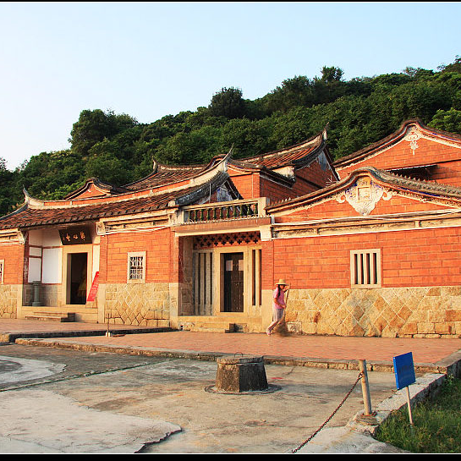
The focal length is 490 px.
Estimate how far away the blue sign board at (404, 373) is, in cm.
430.5
